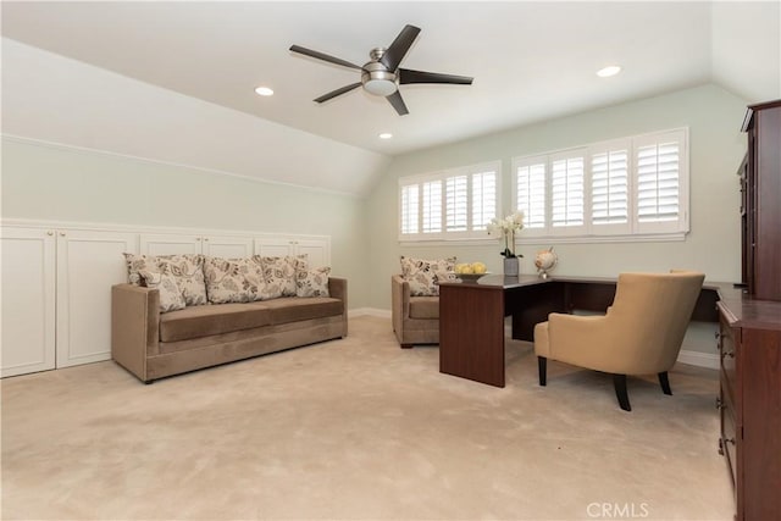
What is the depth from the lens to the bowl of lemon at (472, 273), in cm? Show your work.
Edge pixels: (454, 271), (487, 268)
Actual size across the line of sight: about 27.4 cm
Size in pixels = sqrt((487 - 454)^2 + (271 - 268)^2) = 33 px
Focal length: about 370 px
Distance = focal length * actual size / size in pixels = 370 * 27.4 / 33 = 307.2 cm
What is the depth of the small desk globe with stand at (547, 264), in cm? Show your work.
Edge pixels: (538, 252), (549, 276)
Actual size across the line of sight: about 28.1 cm
Size in pixels = sqrt((549 - 538)^2 + (276 - 252)^2) = 26 px
Distance = focal length * actual size / size in pixels = 370 * 28.1 / 26 = 399.9 cm
